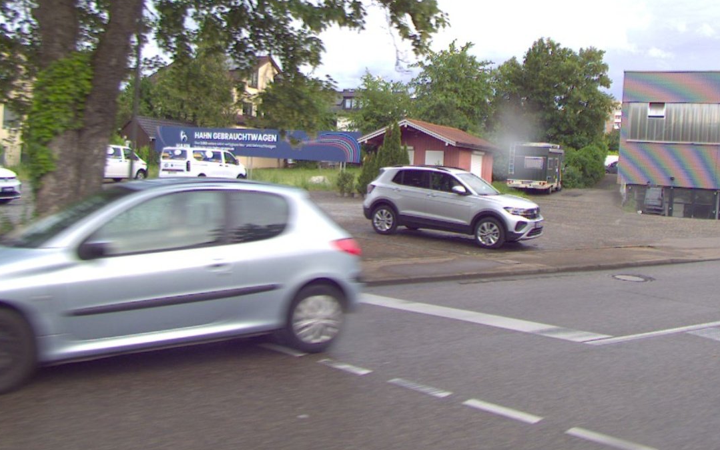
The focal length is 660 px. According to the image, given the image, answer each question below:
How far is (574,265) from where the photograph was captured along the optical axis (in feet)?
37.0

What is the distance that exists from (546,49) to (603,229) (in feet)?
167

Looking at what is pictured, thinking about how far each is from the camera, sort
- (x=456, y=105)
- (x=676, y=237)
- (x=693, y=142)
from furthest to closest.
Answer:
(x=456, y=105) → (x=693, y=142) → (x=676, y=237)

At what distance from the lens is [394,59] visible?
11.7 metres

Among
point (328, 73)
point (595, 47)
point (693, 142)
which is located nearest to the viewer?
point (328, 73)

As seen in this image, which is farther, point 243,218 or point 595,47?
point 595,47

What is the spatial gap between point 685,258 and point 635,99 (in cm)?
3291

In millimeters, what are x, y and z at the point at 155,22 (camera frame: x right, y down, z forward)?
(-3946, -3763, 12563)

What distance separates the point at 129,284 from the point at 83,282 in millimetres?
314

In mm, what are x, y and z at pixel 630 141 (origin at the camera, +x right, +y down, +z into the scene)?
(17452, -5167, 41959)

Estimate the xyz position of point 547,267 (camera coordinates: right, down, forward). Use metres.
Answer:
(3.10, 0.66, 10.87)

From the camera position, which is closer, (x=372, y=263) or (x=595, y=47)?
(x=372, y=263)

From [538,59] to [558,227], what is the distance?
47.8m

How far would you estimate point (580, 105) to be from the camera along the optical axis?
5935cm

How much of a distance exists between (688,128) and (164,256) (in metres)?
42.4

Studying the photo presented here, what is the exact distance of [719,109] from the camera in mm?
39875

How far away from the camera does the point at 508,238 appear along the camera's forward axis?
1488 centimetres

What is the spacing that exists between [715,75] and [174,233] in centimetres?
4265

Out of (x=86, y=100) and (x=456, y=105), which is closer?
(x=86, y=100)

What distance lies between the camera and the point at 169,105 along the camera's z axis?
54260 millimetres

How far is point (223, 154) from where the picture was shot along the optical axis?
3282 cm

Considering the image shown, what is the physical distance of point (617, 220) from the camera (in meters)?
20.5

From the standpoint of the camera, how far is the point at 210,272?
5.11m
